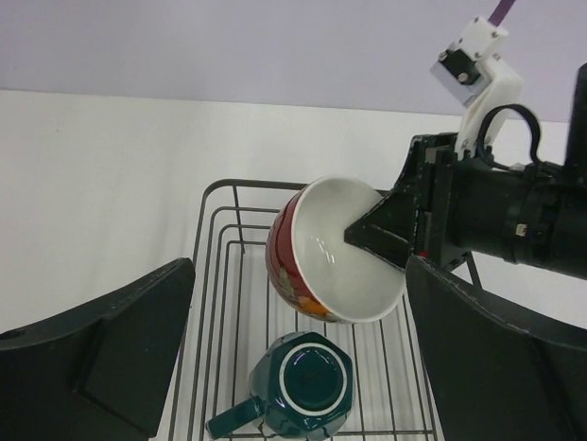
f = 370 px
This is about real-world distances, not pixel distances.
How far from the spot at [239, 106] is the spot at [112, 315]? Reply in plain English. Roughly 50.4 centimetres.
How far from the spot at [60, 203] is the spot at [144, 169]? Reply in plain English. Roughly 10.4 centimetres.
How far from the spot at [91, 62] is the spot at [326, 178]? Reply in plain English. Roughly 39.7 centimetres.
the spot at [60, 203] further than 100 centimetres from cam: No
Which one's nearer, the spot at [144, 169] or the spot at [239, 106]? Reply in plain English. Pretty sure it's the spot at [144, 169].
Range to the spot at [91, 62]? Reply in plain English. It's about 48.1 centimetres away.
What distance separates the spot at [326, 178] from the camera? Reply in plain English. Depth: 27.5 centimetres.
